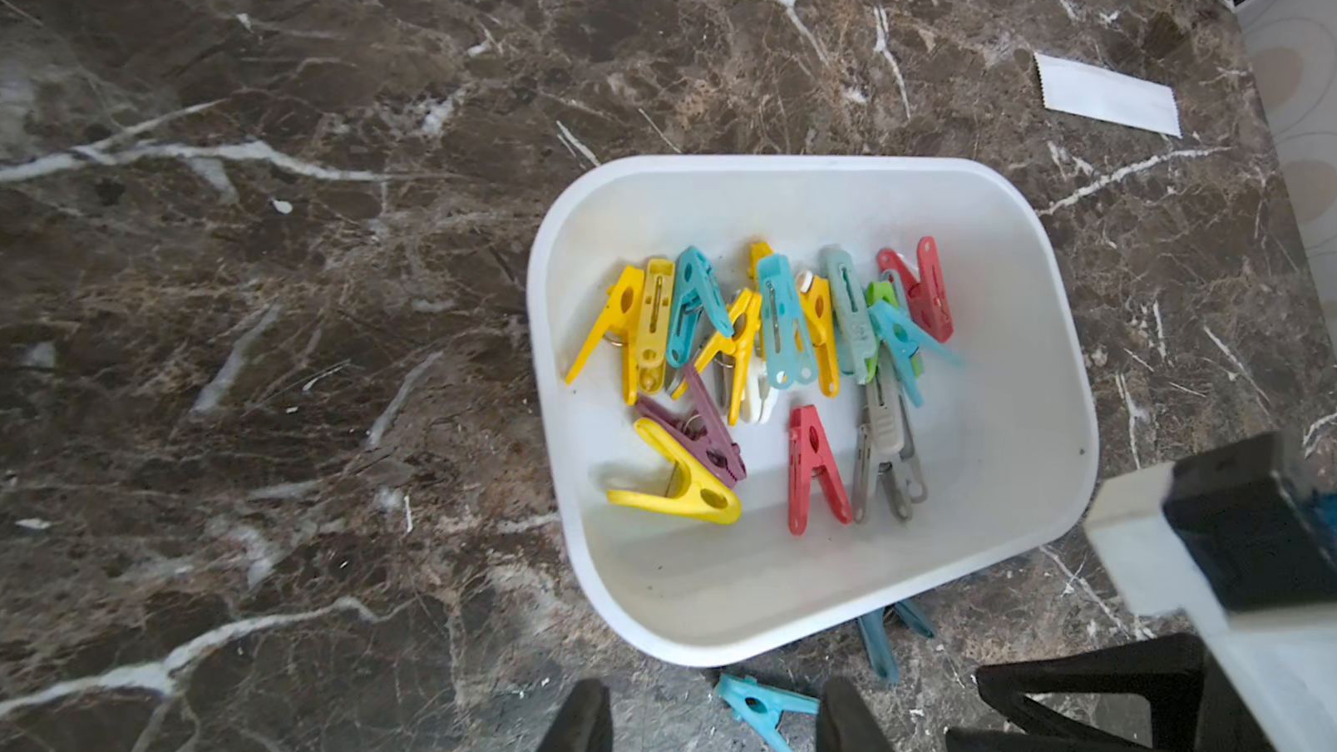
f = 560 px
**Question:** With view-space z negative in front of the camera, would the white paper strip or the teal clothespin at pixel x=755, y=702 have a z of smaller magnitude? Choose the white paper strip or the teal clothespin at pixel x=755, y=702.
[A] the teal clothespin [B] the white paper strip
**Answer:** [A] the teal clothespin

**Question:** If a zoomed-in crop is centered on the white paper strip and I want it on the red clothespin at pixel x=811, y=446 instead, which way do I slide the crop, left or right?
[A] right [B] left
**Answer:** [B] left

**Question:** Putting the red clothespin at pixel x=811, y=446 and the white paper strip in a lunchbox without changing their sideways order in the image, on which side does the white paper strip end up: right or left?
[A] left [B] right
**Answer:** [B] right

